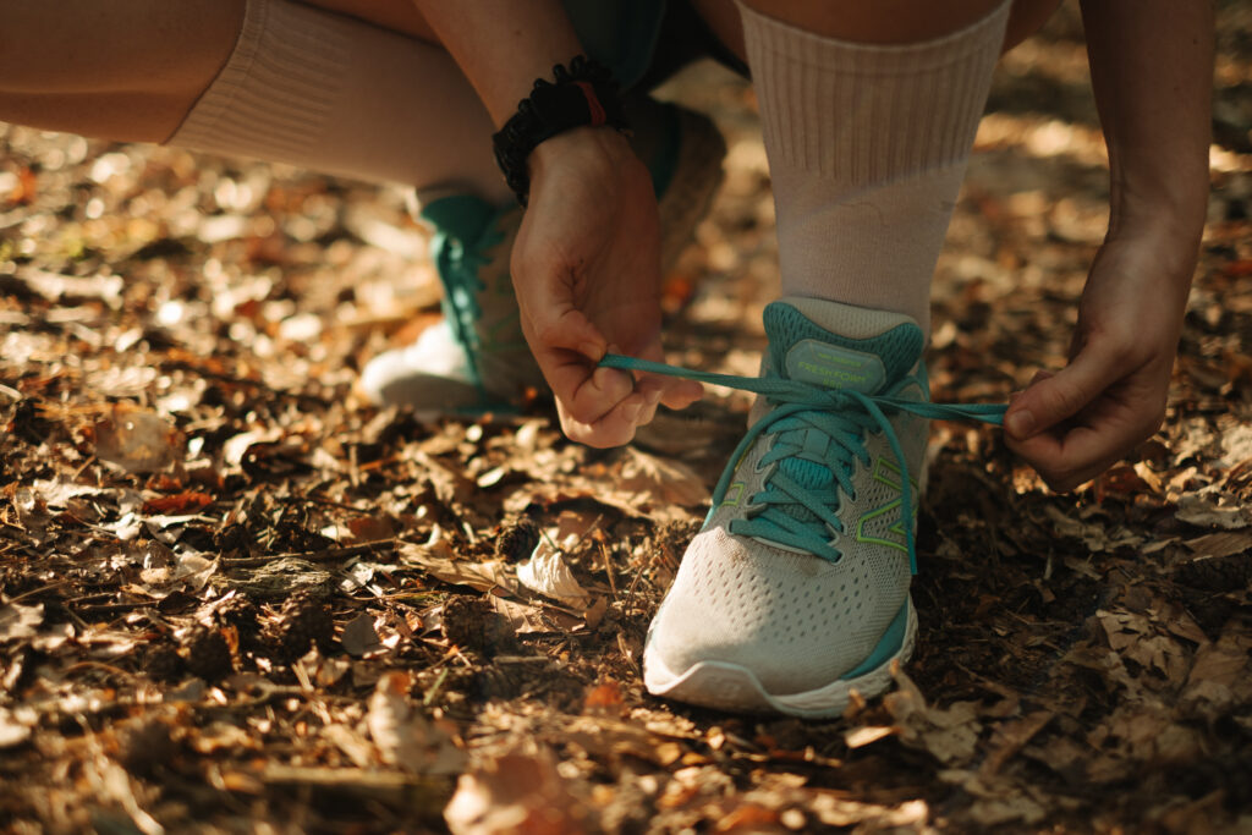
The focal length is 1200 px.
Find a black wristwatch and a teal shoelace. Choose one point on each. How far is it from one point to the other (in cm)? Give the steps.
Black wristwatch: at (556, 116), depth ≈ 50.7 cm
Teal shoelace: at (836, 456), depth ≈ 49.8 cm
Gap across the image ≈ 18.5 cm
Depth gap = 50.7 - 49.8 = 0.9 cm
Distance = √(gap across the image² + depth gap²) = √(18.5² + 0.9²) = 18.5 cm
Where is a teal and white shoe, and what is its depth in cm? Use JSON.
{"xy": [805, 527], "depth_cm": 48.1}
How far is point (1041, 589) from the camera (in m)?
0.51
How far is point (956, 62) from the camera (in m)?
0.44
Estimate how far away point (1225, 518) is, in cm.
53.0
